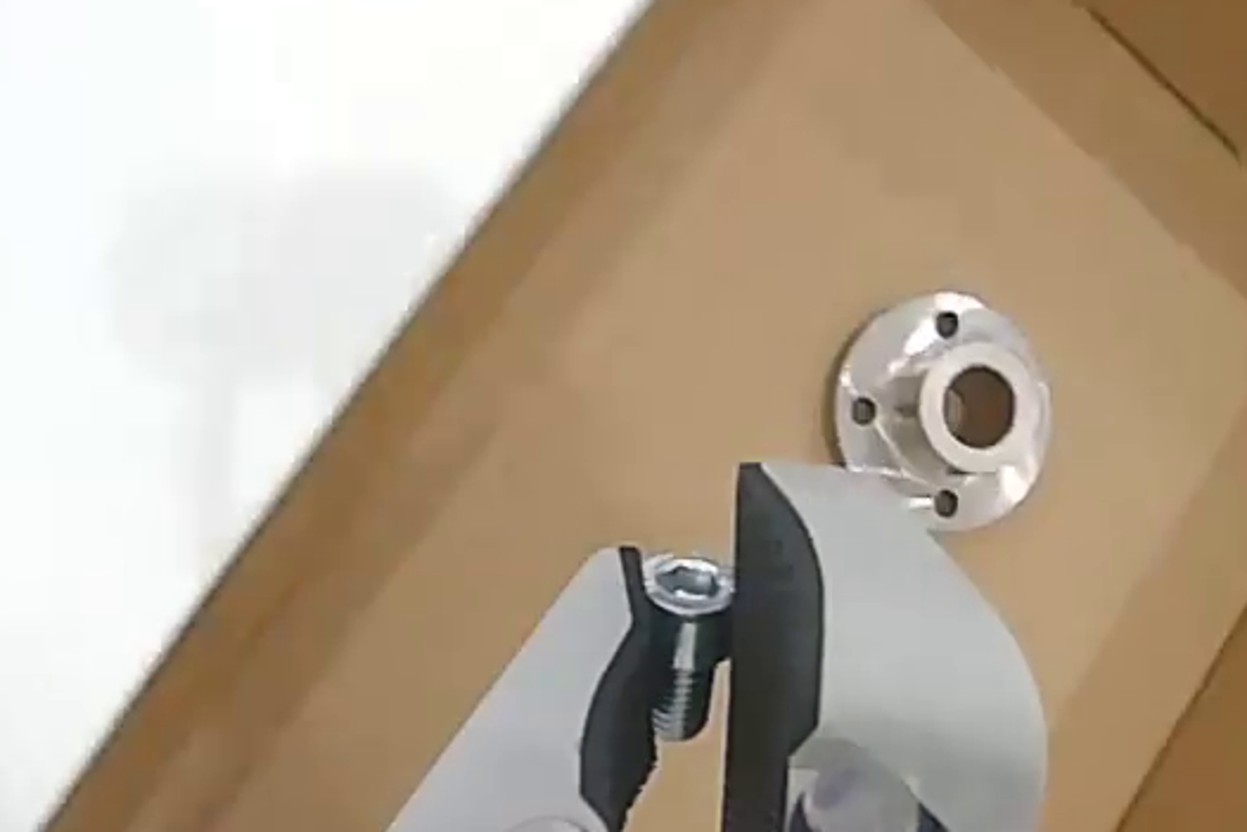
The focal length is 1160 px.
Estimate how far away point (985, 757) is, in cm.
8.9
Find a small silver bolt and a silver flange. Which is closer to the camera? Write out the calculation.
Small silver bolt: pixel (686, 648), depth ≈ 11.4 cm
Silver flange: pixel (944, 401), depth ≈ 25.5 cm
Depths: 11.4 < 25.5
Answer: small silver bolt
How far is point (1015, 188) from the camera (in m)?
0.273
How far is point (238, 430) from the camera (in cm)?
23.1
